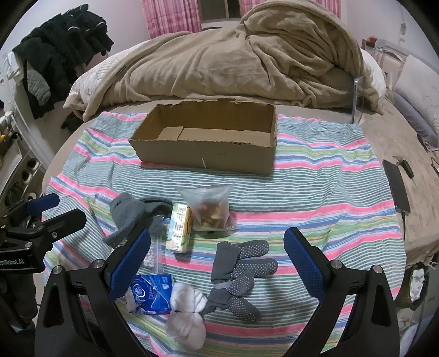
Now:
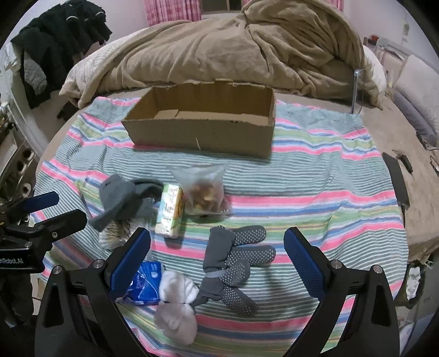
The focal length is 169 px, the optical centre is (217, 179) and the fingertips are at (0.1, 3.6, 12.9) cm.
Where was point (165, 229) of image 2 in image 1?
[175, 245]
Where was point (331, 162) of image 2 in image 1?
[331, 176]
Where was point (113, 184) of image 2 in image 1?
[124, 203]
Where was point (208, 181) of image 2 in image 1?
[215, 201]
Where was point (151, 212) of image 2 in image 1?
[161, 229]
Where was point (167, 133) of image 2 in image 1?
[174, 153]
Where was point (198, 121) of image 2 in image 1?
[203, 143]
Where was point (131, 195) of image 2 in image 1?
[142, 214]
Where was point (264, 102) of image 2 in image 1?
[266, 120]
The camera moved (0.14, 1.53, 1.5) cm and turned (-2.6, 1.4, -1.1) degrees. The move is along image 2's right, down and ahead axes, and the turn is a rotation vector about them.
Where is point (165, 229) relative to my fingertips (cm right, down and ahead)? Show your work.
Match in image 1: (175, 245)
Lens distortion: small
With the camera's turn undone = (175, 245) rotated by (2.6, -1.4, 1.1) degrees = (170, 236)
Parallax in y = 236 - 229 = 7 px, too small to triangulate
Depth by eye ≈ 18.3 cm
Right of the camera ≈ -6.0 cm
Down from the camera ≈ 5.7 cm
From the fingertips = (right, down, depth) - fingertips = (-6.0, 5.7, 18.3) - (0.1, 3.6, 12.9) = (-6.1, 2.1, 5.4) cm
Between the fingers? no
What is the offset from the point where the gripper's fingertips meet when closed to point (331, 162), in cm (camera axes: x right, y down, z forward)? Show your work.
Match in image 1: (331, 176)
Lens distortion: too large to triangulate
Depth by eye ≈ 23.1 cm
Right of the camera ≈ 18.9 cm
Down from the camera ≈ -2.8 cm
From the fingertips = (right, down, depth) - fingertips = (18.9, -2.8, 23.1) - (0.1, 3.6, 12.9) = (18.8, -6.4, 10.2) cm
Between the fingers? no
